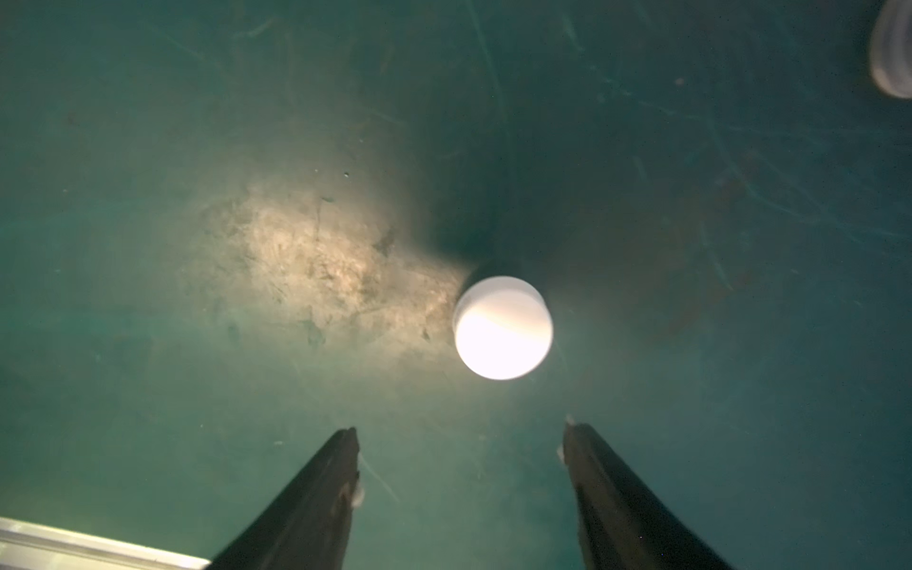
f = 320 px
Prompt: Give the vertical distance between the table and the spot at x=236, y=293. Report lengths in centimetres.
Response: about 0.0 centimetres

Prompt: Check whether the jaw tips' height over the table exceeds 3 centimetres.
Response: yes

